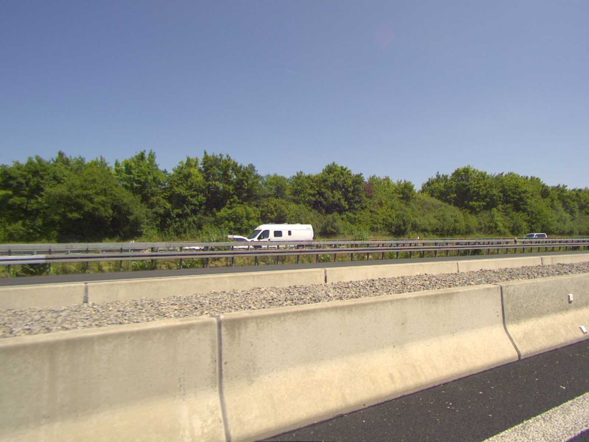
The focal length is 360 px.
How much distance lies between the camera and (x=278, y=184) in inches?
2199

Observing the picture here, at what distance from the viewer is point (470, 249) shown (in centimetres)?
2966

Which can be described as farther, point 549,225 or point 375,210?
point 549,225

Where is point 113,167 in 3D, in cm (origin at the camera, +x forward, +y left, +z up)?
(5046, 2507, 706)

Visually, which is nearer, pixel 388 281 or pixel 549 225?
pixel 388 281

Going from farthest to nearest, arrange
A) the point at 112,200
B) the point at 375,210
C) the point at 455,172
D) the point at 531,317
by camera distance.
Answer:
1. the point at 455,172
2. the point at 375,210
3. the point at 112,200
4. the point at 531,317

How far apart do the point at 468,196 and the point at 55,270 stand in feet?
236

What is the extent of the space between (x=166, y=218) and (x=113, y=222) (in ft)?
21.8

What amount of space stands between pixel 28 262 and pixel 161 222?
3146 cm

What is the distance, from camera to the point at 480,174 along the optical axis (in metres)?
74.3

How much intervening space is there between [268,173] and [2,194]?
117 ft

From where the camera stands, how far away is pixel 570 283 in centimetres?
523

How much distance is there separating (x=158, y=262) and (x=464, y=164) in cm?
6869

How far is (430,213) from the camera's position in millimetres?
63373

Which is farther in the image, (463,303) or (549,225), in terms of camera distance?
(549,225)

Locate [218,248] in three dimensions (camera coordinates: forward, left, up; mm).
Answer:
(18312, 3813, -1329)

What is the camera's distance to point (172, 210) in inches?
1852

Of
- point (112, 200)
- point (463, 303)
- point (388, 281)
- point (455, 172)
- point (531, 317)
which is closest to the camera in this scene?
point (463, 303)

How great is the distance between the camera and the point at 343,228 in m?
56.0

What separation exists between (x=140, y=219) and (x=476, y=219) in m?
57.9

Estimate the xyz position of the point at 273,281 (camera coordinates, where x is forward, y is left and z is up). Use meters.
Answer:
(5.62, 0.33, -0.91)

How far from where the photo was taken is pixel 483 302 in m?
4.18

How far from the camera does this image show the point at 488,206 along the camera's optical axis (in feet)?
235
